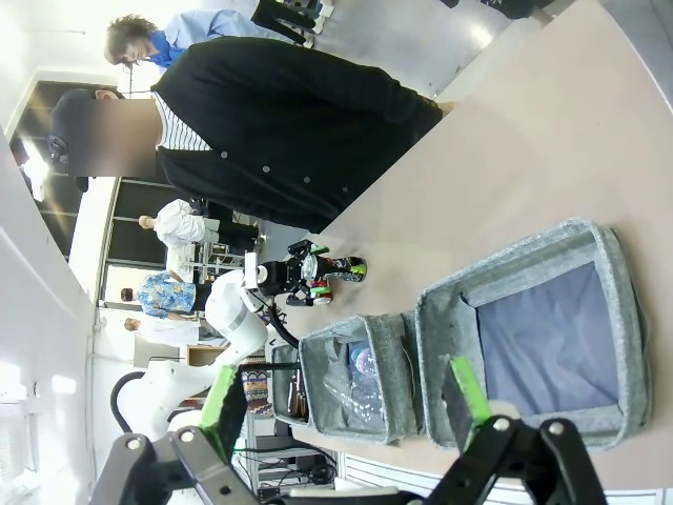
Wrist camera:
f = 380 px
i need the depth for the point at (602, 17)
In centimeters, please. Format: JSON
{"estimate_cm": 32.9}
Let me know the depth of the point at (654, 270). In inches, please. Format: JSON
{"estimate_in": 11.5}
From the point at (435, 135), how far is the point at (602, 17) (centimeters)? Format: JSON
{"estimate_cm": 36.5}
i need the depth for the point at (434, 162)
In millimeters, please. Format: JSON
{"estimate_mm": 643}
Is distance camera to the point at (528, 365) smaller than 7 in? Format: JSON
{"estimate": false}
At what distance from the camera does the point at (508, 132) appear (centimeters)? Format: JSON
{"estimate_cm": 49.2}
